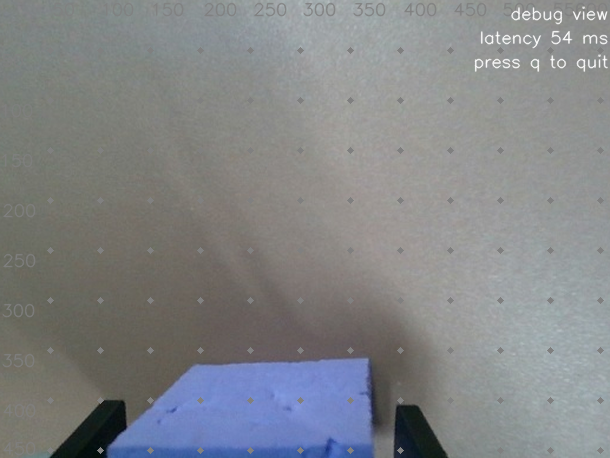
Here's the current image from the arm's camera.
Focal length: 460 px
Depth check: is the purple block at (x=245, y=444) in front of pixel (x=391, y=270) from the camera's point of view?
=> yes
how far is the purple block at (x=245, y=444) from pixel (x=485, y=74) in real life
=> Estimated: 12.7 cm.
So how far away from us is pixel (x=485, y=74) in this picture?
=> Looks like 14.6 cm.
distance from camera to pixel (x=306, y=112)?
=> Roughly 15.3 cm.
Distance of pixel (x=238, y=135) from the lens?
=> 15.5 cm.
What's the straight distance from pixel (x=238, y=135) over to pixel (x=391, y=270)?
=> It comes to 6.8 cm.
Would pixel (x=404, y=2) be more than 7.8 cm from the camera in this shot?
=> yes
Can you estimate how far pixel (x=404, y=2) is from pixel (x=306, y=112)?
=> Estimated: 4.5 cm.
